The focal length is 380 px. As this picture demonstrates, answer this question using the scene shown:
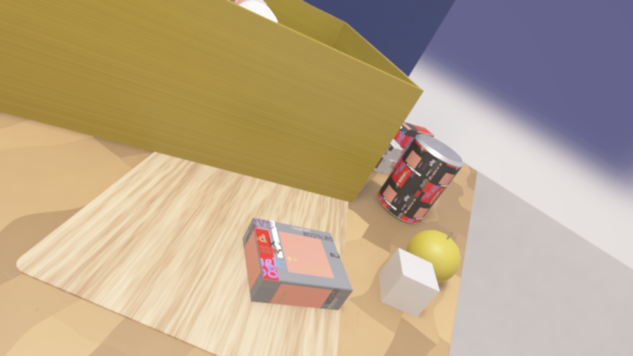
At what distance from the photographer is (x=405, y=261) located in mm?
377

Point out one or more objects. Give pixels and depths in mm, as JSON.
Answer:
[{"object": "cube", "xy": [407, 282], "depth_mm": 362}, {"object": "can", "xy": [419, 179], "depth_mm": 505}, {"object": "box", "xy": [294, 266], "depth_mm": 314}]

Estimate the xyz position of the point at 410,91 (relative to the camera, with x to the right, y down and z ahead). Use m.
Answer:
(0.106, -0.098, 0.434)

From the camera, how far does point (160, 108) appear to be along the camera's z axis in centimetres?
37.7

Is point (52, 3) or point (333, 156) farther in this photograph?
point (333, 156)

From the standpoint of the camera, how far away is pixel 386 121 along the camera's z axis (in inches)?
17.71

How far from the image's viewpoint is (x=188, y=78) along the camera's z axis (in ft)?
1.21

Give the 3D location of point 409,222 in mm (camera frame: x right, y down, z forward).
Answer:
(130, 62, 536)

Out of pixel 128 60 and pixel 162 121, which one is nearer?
pixel 128 60

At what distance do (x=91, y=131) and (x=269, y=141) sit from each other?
176 mm

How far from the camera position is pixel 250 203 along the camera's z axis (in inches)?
15.98

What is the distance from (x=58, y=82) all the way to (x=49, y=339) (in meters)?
0.23

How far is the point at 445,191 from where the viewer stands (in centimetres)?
72.9

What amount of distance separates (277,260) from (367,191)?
11.09 inches

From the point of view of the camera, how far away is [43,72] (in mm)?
334

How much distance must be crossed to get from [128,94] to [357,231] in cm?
28.6

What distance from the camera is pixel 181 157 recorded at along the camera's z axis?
0.41 metres
